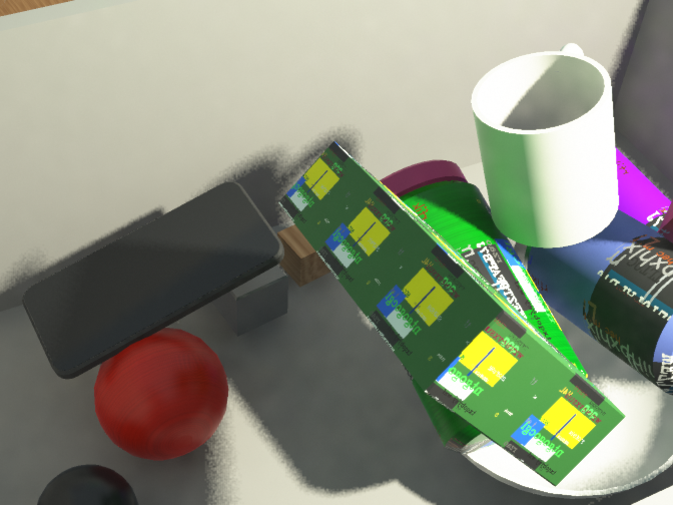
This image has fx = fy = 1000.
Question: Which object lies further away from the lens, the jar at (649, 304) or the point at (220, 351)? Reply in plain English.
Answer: The farther one is the point at (220, 351).

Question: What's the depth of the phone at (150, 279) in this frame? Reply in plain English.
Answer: I'd say 594 mm.

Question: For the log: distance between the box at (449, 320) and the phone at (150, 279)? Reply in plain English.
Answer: About 271 mm.

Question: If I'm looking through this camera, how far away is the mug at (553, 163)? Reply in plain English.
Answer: Looks like 496 mm.

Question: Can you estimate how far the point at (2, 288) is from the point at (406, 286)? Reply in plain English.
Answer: Estimated: 371 mm.

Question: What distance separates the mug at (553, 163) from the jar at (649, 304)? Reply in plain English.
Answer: Close to 100 mm.

